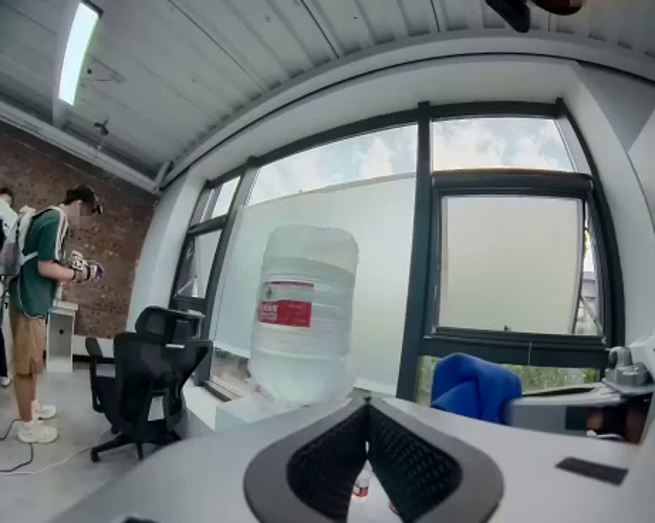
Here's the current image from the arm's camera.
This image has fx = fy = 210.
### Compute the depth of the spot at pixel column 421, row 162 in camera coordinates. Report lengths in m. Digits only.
1.098

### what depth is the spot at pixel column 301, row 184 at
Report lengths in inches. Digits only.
69.7

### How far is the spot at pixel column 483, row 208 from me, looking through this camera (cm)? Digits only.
92.8

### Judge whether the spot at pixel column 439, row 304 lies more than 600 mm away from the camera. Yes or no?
Yes.

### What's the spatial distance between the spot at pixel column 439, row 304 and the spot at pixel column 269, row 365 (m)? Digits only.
0.780

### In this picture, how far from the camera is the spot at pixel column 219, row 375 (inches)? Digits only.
66.4

